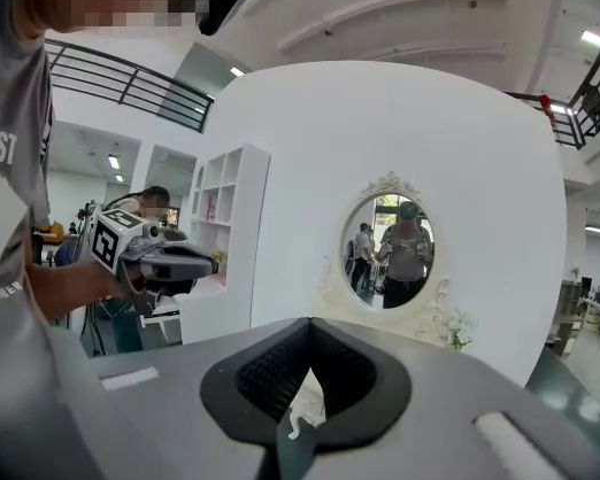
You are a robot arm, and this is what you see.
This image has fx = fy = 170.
The point at (218, 253) — depth? 166.1 centimeters
How far is the point at (409, 257) from the point at (179, 138)? 382.0 centimeters
Camera-to-point at (409, 257) range? 74.7 centimeters
Is the point at (331, 252) located more distant from the camera compared to the point at (271, 85)? Return a boolean. False
How far apart, point to point, are the point at (218, 253) and the point at (375, 296)? 145.5 centimeters
I need the actual distance from the point at (271, 85) to the point at (352, 105), not the on-screen one. 127.9 centimeters
The point at (179, 138) or the point at (375, 296): which one is nearer the camera? The point at (375, 296)
